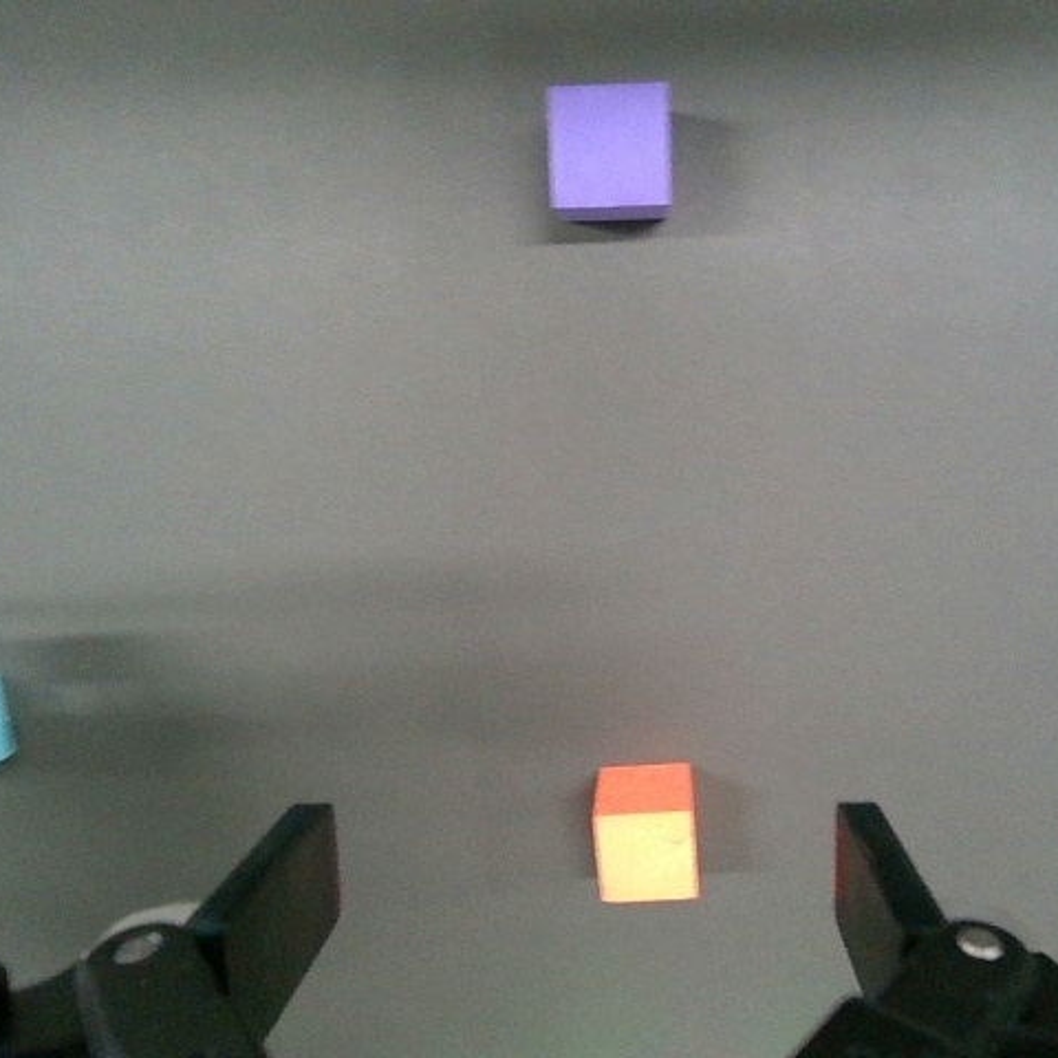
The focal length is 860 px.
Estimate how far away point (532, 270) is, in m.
0.512
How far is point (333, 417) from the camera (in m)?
0.536
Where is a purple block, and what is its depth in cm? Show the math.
Position in the image: (607, 131)
Opposite edges: (550, 154), (669, 150)
Span in the image = √((669 − 550)² + (154 − 150)²) = 119 px
True span ≈ 6.3 cm
Distance = focal length × true span ÷ span in the image = 860 × 6.3 ÷ 119 = 45.5 cm
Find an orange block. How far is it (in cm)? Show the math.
Position in the image: (646, 825)
Opposite edges: (641, 767), (648, 901)
Span in the image = √((648 − 641)² + (901 − 767)²) = 134 px
True span ≈ 8.4 cm
Distance = focal length × true span ÷ span in the image = 860 × 8.4 ÷ 134 = 53.9 cm
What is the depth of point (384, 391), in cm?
53.1
